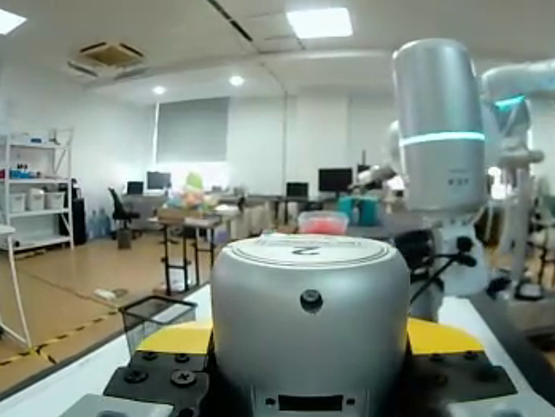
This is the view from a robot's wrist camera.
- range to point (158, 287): 300 centimeters
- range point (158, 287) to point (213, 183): 254 centimeters
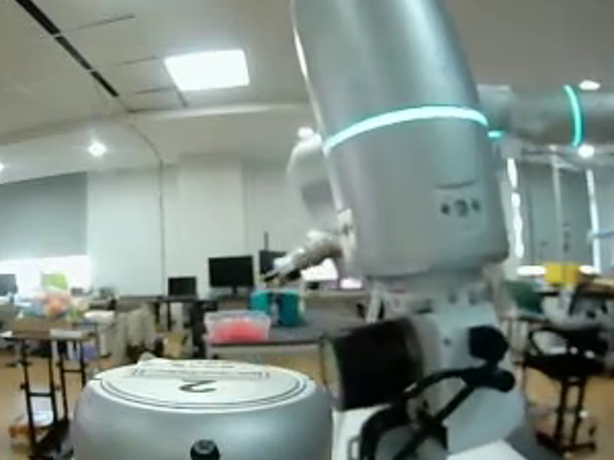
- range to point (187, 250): 474 centimeters
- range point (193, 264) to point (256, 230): 81 centimeters
